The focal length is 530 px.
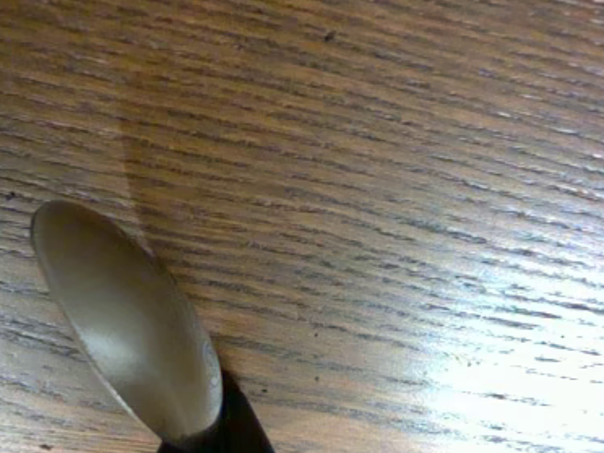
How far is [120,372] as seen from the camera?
71 mm

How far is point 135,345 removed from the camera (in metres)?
0.071

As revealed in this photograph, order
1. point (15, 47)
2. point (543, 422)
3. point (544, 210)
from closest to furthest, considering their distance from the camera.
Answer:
1. point (15, 47)
2. point (544, 210)
3. point (543, 422)

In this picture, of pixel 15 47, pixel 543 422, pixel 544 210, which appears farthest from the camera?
pixel 543 422

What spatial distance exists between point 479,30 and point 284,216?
3.5cm

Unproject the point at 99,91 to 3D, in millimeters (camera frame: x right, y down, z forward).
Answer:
(-27, -18, 66)

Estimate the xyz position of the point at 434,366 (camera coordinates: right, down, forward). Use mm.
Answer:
(22, 24, 95)

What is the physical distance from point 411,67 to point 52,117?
48mm

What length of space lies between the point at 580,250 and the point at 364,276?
0.109 feet

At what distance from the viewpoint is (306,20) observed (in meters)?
0.066

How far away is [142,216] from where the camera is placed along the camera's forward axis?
7.5 cm

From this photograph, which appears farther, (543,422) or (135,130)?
(543,422)

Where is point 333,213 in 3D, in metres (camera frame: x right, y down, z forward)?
(0.004, -0.002, 0.079)

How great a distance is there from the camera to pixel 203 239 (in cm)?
7.8

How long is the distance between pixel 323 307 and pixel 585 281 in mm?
41

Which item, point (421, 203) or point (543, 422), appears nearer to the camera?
point (421, 203)

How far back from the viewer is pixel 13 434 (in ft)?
0.302

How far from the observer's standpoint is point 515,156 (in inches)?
3.10

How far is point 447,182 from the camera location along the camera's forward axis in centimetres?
7.9

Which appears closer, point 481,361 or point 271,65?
point 271,65

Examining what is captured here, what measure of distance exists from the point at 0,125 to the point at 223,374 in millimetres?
54

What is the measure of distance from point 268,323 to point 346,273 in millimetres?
15

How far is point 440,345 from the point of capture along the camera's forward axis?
0.093m
